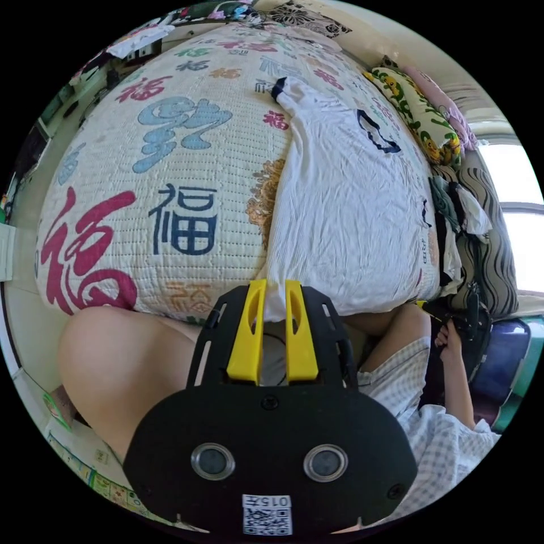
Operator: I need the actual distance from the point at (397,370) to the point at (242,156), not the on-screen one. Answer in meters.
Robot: I'd say 0.489m.
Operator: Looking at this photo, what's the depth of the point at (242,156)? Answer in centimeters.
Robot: I'd estimate 16.0cm.
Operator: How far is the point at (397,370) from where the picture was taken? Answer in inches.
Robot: Roughly 10.1in.
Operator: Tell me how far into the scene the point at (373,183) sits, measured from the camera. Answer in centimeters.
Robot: 24.8cm from the camera.
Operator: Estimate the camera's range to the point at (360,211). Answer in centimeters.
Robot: Somewhere near 23.1cm.
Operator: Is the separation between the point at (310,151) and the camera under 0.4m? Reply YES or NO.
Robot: YES
